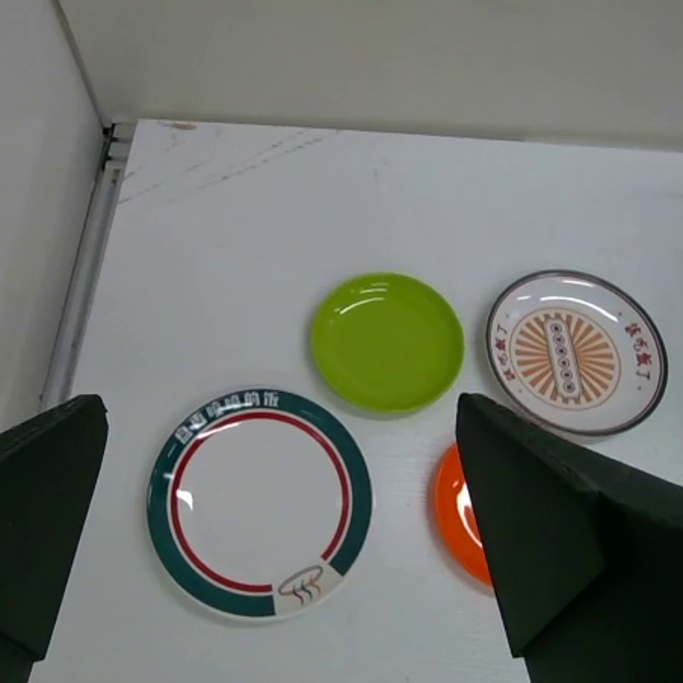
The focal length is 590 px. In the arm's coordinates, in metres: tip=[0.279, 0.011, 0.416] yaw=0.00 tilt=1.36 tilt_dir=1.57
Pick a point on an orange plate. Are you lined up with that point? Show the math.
Orange plate: pixel (451, 499)
Spot straight below the gripper: (286, 572)
Gap right in the image ≈ 0.145 m
Gap up in the image ≈ 0.060 m
Image right, in the arm's axes = (cos(yaw), sin(yaw)) = (cos(0.00), sin(0.00)) = (1.000, 0.000)
Image up, in the arm's axes = (-sin(yaw), cos(yaw)) = (0.000, 1.000)
Move = gap right × image right + gap up × image up = 0.145 × (1.000, 0.000) + 0.060 × (0.000, 1.000) = (0.145, 0.060) m
Target = tip + move = (0.279, 0.011) + (0.145, 0.060) = (0.424, 0.071) m
Length of the move = √(0.145² + 0.060²) = 0.157 m
Lined up (within 0.02 m)? 0.157 ≥ 0.02, so no
